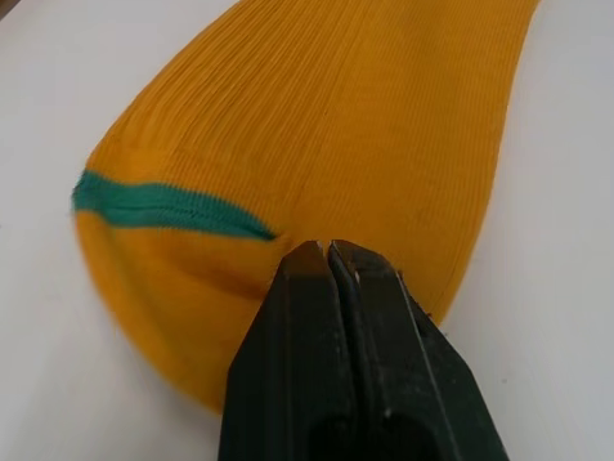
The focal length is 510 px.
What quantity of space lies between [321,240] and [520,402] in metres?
0.05

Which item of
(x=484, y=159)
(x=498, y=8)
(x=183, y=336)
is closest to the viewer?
(x=183, y=336)

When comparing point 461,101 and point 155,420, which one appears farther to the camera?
point 461,101

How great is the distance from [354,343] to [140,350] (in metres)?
0.04

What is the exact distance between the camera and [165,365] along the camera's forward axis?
8.8cm

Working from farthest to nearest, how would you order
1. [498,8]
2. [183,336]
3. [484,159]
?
[498,8] → [484,159] → [183,336]

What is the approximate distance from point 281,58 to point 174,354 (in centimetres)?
7.6

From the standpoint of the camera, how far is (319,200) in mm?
106

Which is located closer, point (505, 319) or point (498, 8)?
point (505, 319)

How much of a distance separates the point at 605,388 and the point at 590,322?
0.01 m

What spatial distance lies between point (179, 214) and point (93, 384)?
0.04 metres

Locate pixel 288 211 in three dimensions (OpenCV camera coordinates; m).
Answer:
(-0.004, -0.004, 0.104)

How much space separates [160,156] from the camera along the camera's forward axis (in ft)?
0.34

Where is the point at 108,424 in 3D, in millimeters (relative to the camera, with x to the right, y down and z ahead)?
(-37, 36, 93)

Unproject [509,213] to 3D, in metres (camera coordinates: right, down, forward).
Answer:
(0.043, -0.004, 0.110)

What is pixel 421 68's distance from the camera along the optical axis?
126 millimetres

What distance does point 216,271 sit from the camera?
94 millimetres

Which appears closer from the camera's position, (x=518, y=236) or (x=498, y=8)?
(x=518, y=236)

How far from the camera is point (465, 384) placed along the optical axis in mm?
64

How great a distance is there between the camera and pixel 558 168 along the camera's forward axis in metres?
0.12

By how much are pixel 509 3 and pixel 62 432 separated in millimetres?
152

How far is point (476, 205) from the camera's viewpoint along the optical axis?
0.356ft

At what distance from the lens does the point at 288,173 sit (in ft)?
0.36
